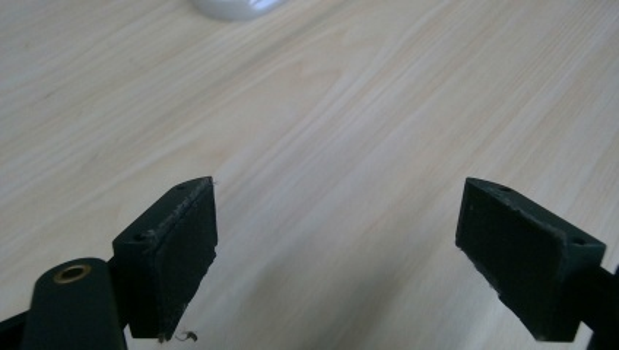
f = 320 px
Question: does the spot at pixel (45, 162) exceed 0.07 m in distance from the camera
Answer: Yes

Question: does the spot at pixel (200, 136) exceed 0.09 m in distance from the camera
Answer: Yes

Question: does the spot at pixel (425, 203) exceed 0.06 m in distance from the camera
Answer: Yes

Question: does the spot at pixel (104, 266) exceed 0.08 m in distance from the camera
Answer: No

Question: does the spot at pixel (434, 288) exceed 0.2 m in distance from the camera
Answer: No

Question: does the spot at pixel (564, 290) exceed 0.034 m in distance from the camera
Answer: Yes

